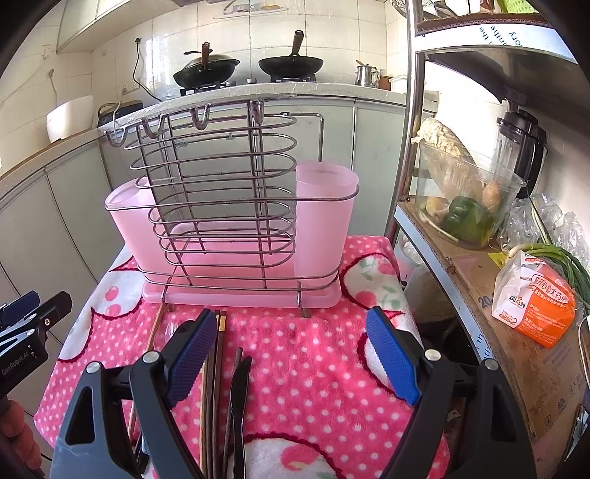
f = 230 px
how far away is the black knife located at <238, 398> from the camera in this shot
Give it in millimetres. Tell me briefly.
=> The range from the camera to the black knife located at <238, 398> is 187 mm.
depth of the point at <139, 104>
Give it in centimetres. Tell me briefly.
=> From where the picture was taken, the point at <139, 104> is about 88.2 cm away.
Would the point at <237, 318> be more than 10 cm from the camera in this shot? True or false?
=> true
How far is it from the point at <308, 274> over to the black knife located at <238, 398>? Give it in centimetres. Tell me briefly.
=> Between the point at <308, 274> and the black knife located at <238, 398>, the distance is 15.2 cm.
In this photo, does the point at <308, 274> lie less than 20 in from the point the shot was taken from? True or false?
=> true
